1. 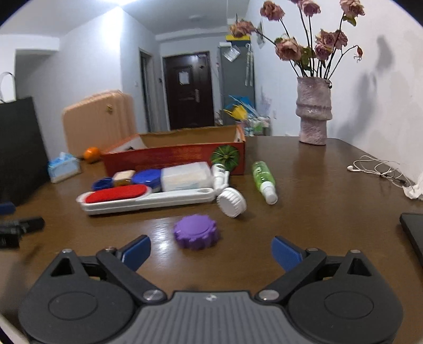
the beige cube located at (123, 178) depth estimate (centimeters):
36.2
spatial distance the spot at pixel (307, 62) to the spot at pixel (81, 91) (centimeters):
334.9
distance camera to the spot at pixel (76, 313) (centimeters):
4.1
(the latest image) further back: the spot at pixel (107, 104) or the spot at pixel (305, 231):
spot at pixel (107, 104)
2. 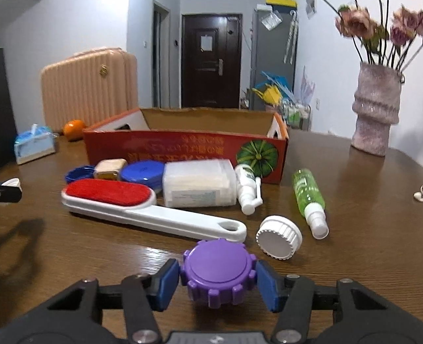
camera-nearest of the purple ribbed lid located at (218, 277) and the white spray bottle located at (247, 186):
purple ribbed lid
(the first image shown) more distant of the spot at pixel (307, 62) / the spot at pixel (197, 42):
spot at pixel (197, 42)
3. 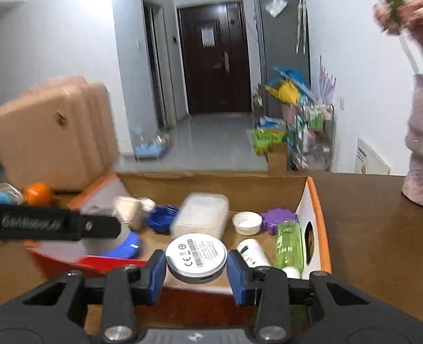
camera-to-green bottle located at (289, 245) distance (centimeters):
29.3
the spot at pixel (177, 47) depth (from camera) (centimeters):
434.0
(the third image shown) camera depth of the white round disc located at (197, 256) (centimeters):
14.3
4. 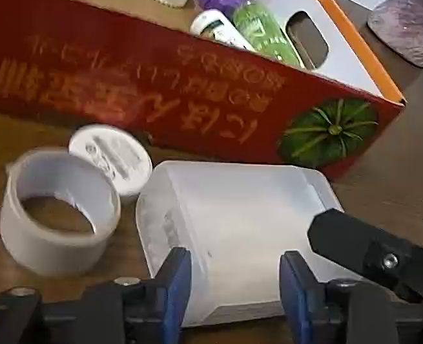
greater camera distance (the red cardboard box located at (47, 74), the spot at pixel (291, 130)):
spot at pixel (291, 130)
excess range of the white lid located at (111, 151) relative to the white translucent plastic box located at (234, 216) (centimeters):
4.8
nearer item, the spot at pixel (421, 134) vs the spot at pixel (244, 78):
spot at pixel (244, 78)
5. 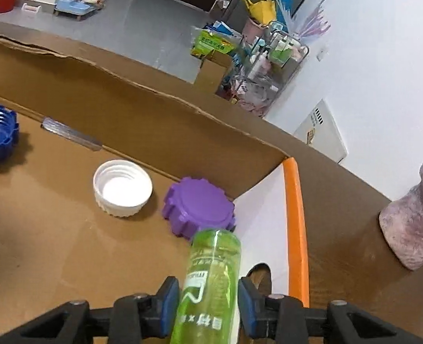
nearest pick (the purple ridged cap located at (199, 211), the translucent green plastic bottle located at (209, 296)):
translucent green plastic bottle
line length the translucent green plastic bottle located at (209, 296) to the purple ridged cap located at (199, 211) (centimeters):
7.1
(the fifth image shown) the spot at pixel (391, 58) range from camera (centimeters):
87.1
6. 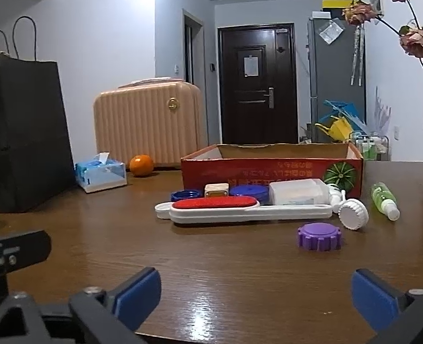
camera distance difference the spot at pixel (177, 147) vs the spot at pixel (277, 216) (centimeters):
45.2
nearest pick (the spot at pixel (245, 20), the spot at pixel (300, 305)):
spot at pixel (300, 305)
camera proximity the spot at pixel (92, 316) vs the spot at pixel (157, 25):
spot at pixel (92, 316)
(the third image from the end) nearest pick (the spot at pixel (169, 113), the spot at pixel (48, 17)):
spot at pixel (48, 17)
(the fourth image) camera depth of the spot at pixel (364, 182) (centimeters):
33.0
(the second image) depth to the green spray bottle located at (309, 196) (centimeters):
26.8
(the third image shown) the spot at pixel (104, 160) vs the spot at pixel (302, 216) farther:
spot at pixel (104, 160)
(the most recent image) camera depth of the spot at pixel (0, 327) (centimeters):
7.4
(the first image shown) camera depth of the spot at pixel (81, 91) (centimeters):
241.1
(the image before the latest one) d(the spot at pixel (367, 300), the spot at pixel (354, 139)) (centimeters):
79.9
